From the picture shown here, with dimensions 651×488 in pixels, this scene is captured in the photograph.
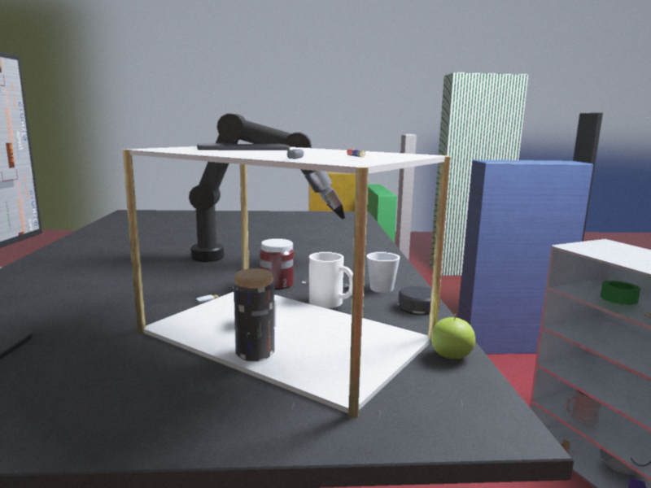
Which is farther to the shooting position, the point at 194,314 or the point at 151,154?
the point at 194,314

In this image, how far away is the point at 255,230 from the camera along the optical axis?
169.4 cm

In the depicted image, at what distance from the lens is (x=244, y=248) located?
1060 mm

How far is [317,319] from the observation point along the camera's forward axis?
921 mm

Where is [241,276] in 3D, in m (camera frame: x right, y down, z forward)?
(-0.127, 0.049, 0.732)

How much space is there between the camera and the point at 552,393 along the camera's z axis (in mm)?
1932

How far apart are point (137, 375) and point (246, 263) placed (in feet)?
1.291

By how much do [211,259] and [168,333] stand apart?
1.557ft

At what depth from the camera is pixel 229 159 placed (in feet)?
2.196

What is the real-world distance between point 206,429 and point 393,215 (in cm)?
279.8

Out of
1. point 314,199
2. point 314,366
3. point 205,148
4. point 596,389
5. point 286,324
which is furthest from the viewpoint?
point 314,199

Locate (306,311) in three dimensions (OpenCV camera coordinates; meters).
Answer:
(-0.038, 0.134, 0.955)

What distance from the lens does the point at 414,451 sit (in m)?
0.566

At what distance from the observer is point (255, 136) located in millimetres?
1222

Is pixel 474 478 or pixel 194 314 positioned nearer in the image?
pixel 474 478

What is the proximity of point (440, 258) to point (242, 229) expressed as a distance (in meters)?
0.446

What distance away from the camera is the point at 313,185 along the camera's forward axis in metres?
1.249
